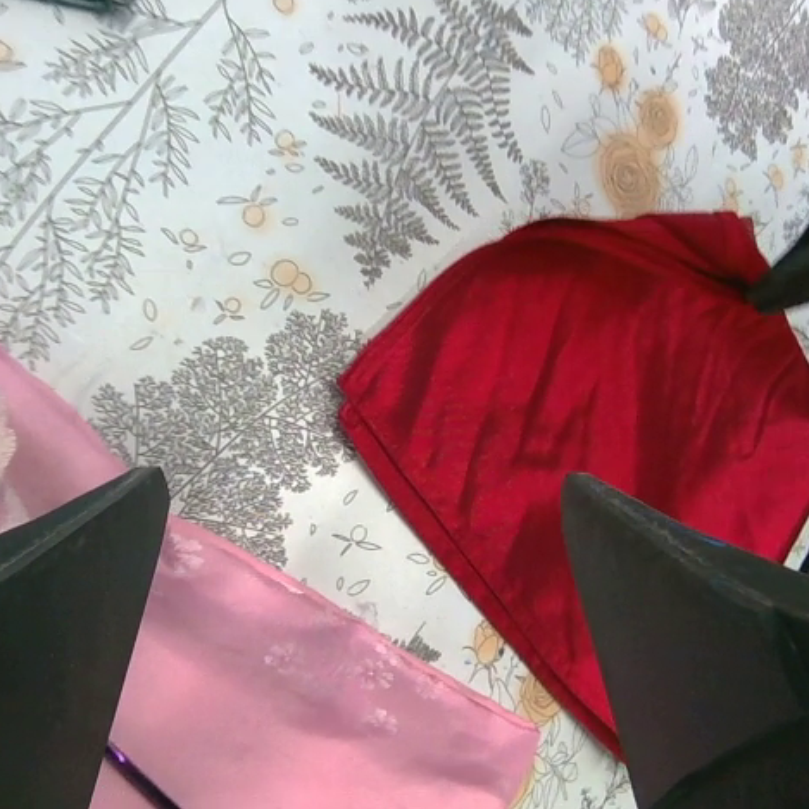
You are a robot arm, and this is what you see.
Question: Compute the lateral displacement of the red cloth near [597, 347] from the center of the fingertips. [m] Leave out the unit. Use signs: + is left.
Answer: -0.111

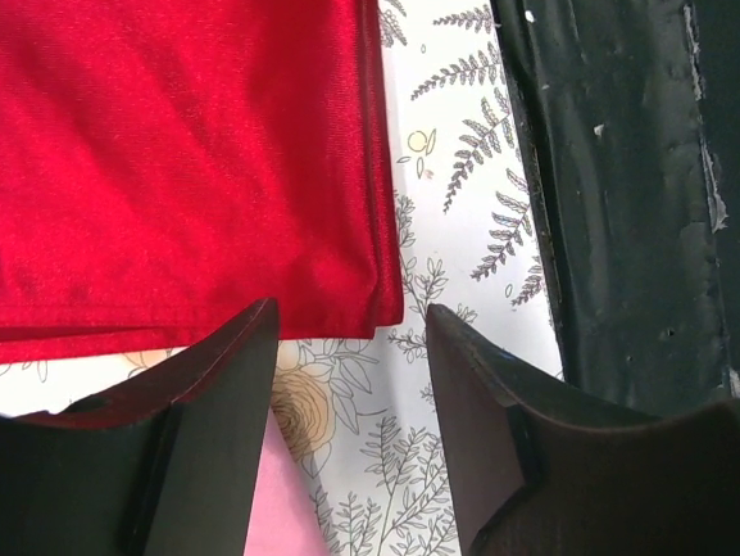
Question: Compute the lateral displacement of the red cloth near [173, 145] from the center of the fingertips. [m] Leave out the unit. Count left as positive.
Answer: +0.062

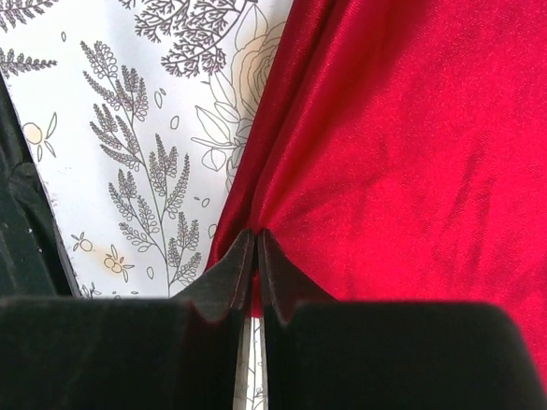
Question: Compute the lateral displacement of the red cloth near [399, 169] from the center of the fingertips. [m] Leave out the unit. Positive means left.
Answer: -0.055

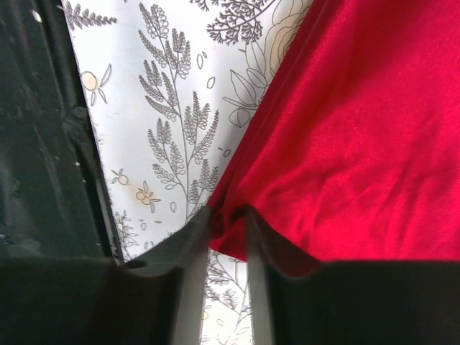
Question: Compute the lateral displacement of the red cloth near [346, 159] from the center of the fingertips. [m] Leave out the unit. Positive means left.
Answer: -0.057

